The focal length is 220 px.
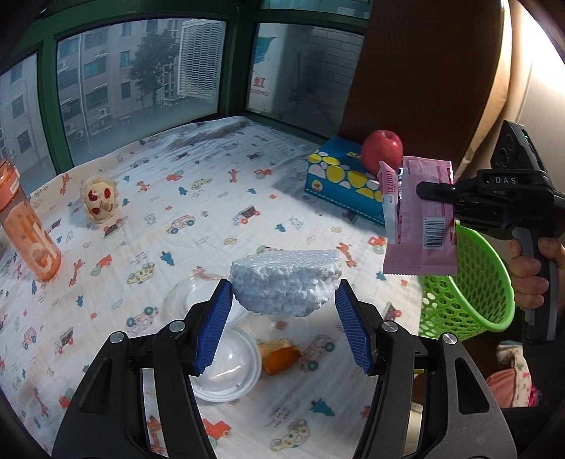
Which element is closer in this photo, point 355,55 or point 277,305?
point 277,305

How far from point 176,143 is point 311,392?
0.631 meters

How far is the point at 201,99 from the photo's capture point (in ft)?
2.046

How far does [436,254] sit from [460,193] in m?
0.061

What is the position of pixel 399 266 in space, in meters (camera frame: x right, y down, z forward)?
(0.104, 0.034, 0.176)

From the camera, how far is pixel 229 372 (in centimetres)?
18.7

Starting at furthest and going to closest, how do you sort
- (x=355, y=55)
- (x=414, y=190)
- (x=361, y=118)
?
1. (x=355, y=55)
2. (x=361, y=118)
3. (x=414, y=190)

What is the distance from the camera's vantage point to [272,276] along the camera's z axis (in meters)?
0.102

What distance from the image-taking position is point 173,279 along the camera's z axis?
26.5cm

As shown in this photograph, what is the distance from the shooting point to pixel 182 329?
0.224 ft

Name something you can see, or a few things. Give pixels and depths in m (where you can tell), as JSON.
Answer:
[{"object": "green mesh basket", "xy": [470, 293]}, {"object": "cartoon-print cloth", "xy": [198, 198], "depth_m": 0.390}, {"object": "clear cup", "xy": [192, 297]}, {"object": "clear plastic lid", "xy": [226, 367]}, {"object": "orange bottle", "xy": [27, 226]}, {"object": "orange scrap", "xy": [279, 355], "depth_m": 0.200}]

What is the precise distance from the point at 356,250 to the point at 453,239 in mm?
195

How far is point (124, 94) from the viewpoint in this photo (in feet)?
1.231

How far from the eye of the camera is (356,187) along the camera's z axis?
1.214 ft

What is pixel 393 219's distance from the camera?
0.609ft

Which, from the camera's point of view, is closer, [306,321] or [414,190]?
[414,190]

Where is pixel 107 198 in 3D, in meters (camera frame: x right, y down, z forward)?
(-0.311, -0.052, 0.289)

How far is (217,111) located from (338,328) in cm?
80.6
